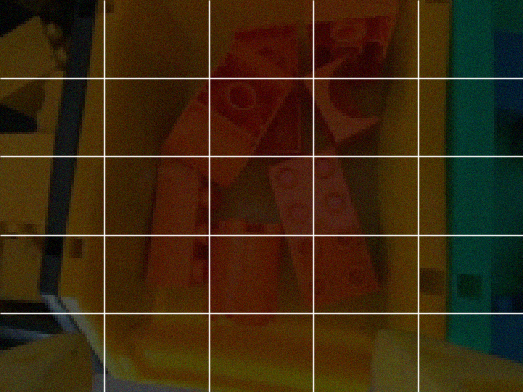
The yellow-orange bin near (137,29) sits 13.3 centimeters from the gripper's fingertips.
